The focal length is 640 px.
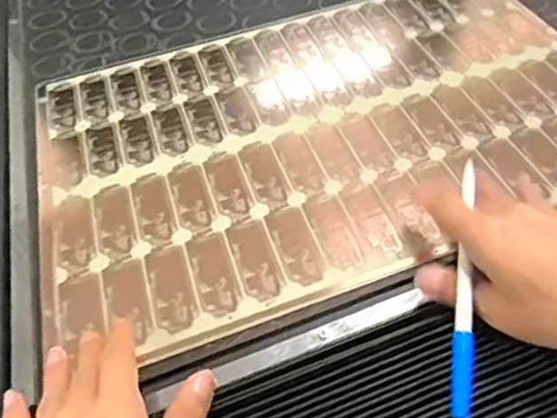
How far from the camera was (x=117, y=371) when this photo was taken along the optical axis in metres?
0.361

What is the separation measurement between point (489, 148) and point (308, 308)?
0.201m

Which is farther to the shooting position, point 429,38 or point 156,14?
point 156,14

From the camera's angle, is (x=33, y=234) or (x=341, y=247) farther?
(x=33, y=234)

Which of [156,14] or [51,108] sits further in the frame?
[156,14]

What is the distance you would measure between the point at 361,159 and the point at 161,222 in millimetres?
164

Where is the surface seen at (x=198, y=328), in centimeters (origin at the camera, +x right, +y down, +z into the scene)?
(-5.0, 7.6, 42.7)

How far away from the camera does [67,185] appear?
21.42 inches

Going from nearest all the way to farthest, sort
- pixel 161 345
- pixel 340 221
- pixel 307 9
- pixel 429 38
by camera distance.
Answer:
1. pixel 161 345
2. pixel 340 221
3. pixel 429 38
4. pixel 307 9

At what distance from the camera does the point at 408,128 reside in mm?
528

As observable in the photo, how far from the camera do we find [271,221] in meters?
0.480

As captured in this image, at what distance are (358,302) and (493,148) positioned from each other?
181 millimetres

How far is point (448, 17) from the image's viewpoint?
0.643 meters

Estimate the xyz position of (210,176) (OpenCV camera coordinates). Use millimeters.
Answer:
(-54, -28, 528)

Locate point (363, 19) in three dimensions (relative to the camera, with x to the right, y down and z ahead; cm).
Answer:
(9.1, -20.1, 65.6)

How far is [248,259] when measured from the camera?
1.504 feet

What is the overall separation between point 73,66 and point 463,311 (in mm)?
488

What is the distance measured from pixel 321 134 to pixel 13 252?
25.4 cm

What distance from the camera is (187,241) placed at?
47.8 centimetres

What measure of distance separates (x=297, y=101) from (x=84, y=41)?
274mm

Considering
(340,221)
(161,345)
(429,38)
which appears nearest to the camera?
(161,345)

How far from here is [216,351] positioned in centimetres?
41.4

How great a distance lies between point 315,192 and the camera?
1.625 ft
